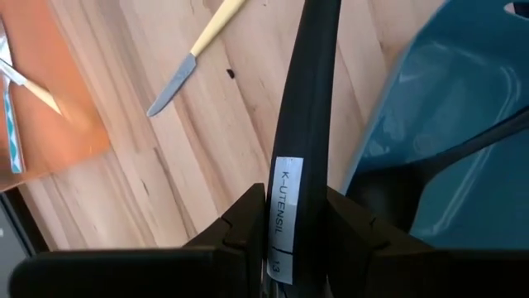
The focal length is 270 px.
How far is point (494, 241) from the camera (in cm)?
27.7
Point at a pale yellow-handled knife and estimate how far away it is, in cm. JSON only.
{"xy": [219, 21], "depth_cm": 33.6}
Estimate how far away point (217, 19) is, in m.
0.335
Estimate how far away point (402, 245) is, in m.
0.059
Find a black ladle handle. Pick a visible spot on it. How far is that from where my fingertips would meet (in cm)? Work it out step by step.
Where the fingertips would meet: pixel (291, 198), depth ≈ 11.0 cm
Black ladle handle: pixel (296, 195), depth ≈ 8.4 cm
Forward = object depth - fingertip depth = 8.4 - 11.0 = -2.6 cm
Right of the fingertips ≈ -0.1 cm
Down from the fingertips ≈ -0.5 cm
Total distance = √(forward² + right² + down²) = √((-2.6)² + (-0.1)² + (-0.5)²) = 2.6 cm
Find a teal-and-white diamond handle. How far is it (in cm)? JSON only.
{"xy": [15, 150], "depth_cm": 39.3}
